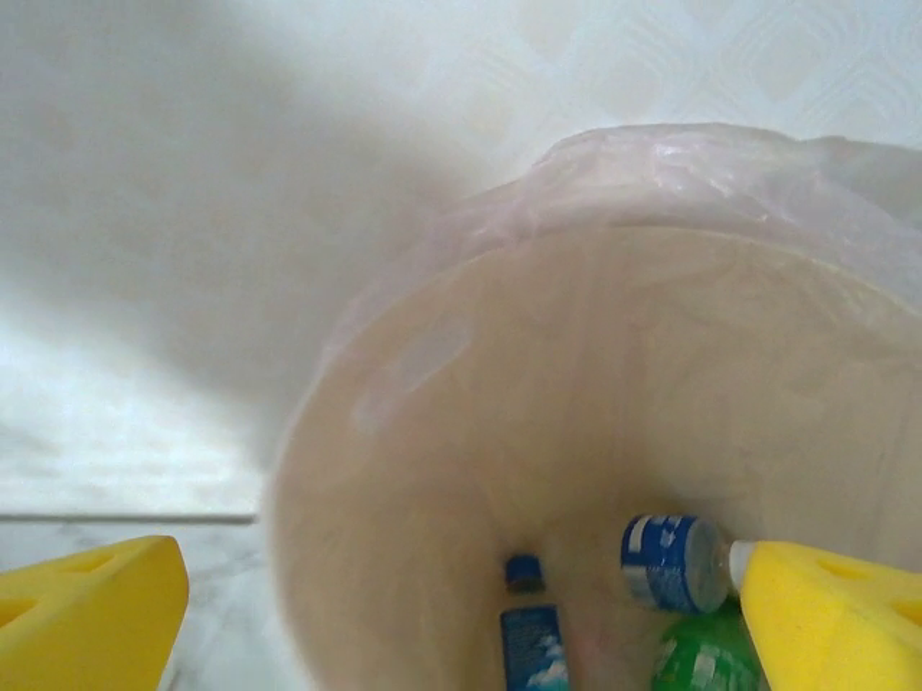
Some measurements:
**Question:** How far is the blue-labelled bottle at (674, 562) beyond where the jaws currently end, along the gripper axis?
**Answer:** 21.7 centimeters

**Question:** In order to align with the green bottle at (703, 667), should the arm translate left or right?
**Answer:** right

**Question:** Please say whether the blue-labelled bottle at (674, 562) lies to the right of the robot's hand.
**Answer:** yep

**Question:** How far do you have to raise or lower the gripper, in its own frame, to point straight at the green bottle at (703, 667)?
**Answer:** down: 25.7 centimeters

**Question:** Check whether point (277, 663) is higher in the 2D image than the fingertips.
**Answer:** nope

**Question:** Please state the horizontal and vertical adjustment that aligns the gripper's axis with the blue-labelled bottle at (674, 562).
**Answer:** right: 14.1 centimeters and down: 21.6 centimeters

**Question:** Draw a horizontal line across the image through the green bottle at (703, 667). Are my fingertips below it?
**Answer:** nope

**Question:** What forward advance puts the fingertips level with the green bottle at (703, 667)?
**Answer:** 17.0 centimeters

